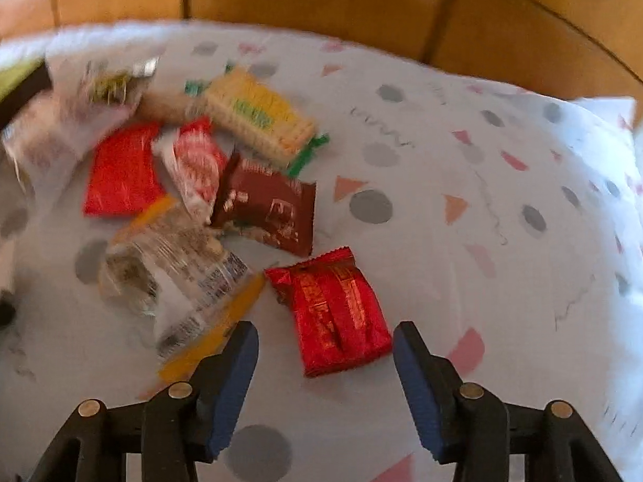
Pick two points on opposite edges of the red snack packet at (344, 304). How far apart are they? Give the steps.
True size ≈ 4.1 cm
Opposite edges: (295, 324), (374, 293)
Apparent size = √((374 − 295)² + (324 − 293)²) = 85 px
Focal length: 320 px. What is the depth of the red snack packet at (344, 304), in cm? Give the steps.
Depth = focal length × true size ÷ apparent size = 320 × 4.1 ÷ 85 = 15.4 cm
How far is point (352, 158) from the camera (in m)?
0.24
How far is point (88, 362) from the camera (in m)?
0.13
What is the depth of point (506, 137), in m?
0.30
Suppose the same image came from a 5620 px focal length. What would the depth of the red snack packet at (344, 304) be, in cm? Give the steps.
Depth = focal length × true size ÷ apparent size = 5620 × 4.1 ÷ 85 = 271.1 cm
